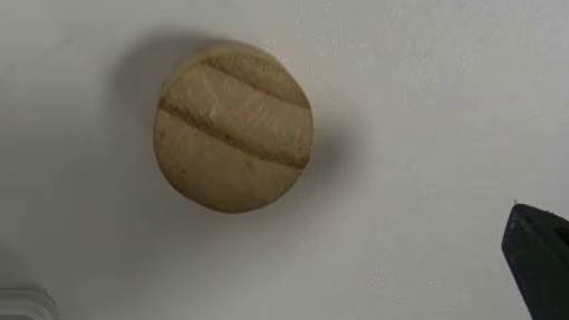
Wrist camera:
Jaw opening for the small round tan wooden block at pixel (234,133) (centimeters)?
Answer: About 3 cm
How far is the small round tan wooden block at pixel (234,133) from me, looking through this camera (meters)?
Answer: About 0.14 m
